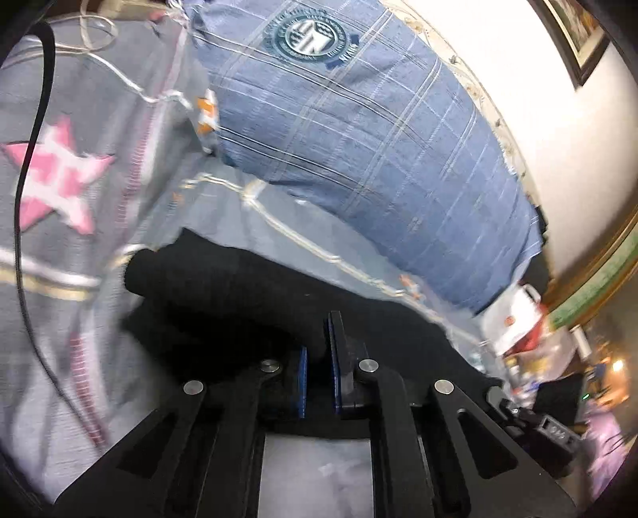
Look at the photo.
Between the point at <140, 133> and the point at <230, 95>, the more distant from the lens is the point at <230, 95>.
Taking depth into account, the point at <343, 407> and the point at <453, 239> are 60.5 centimeters apart.
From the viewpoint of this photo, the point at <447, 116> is 40.7 centimeters away.
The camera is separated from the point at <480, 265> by 62.1 centimeters.
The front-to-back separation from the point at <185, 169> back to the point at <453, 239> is 28.8 centimeters.
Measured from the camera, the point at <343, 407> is 6.5 centimeters away.
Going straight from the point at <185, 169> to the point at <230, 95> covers 15.9 centimeters.
